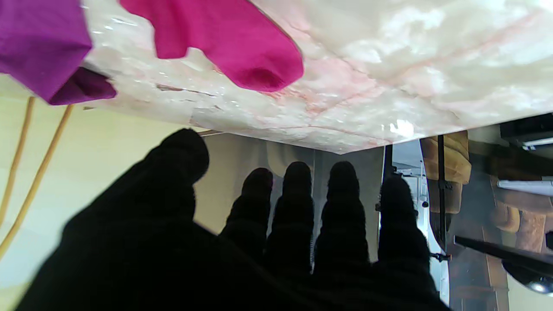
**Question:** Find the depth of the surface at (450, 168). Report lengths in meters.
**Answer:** around 0.996 m

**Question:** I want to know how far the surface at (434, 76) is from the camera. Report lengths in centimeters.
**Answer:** around 21.6 cm

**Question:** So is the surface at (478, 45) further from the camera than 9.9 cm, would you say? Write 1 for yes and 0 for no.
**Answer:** 1

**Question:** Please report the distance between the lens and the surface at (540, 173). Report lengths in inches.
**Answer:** around 44.7 in

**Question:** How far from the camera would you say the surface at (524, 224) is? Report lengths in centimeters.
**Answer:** around 107.9 cm

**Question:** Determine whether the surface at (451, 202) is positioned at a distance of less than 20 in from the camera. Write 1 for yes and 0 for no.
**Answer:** 0

